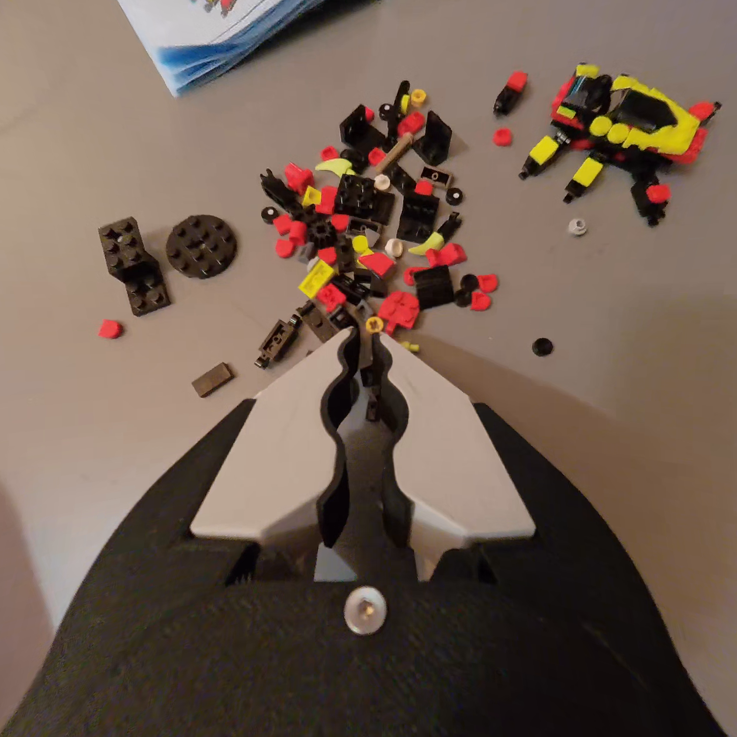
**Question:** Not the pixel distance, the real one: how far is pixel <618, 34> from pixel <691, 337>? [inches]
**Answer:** 6.7 inches

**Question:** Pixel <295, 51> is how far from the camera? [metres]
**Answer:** 0.194 metres

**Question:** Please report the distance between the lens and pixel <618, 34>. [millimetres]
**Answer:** 188 millimetres

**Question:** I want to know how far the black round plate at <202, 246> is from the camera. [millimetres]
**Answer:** 167 millimetres

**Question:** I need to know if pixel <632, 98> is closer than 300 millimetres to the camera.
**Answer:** yes

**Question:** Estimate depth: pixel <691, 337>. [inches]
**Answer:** 5.9 inches

